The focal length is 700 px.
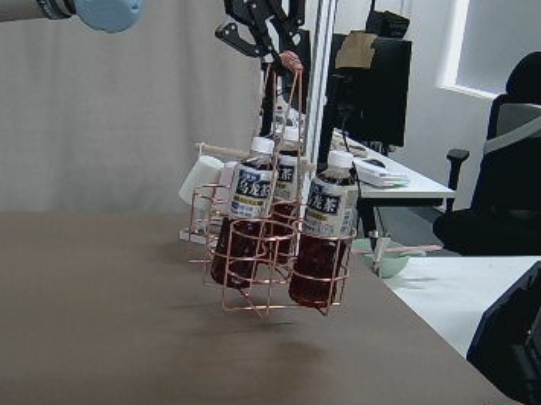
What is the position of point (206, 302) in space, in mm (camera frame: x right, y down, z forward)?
(-100, 156, 1088)

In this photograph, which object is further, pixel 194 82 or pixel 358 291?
pixel 194 82

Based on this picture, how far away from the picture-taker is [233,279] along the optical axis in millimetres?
1040

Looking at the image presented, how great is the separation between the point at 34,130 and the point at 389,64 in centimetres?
110.3

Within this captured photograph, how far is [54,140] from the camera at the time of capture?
6.597 ft

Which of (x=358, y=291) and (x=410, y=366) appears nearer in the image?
(x=410, y=366)

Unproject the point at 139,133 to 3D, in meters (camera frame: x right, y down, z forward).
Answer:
(-0.385, -0.203, 2.069)

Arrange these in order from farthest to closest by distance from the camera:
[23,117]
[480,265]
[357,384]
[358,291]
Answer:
[23,117]
[480,265]
[358,291]
[357,384]

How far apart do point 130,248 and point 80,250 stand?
92 millimetres

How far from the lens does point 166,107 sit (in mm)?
2071

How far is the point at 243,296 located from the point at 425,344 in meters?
0.292

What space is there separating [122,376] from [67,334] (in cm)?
13.8

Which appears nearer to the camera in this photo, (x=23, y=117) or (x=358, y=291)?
(x=358, y=291)

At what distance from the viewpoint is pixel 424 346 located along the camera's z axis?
1.006 meters

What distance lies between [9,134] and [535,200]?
236.7 centimetres

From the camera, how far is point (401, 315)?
1.102 m

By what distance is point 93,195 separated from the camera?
207.7cm

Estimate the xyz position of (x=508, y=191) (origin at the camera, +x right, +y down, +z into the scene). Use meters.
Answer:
(1.091, -0.047, 3.363)

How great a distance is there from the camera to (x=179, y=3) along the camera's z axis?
2.015 meters

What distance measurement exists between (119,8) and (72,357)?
42.9 centimetres

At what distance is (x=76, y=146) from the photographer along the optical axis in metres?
2.030

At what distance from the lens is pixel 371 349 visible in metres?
0.980

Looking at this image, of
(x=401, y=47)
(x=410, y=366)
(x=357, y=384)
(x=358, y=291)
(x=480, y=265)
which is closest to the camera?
(x=357, y=384)
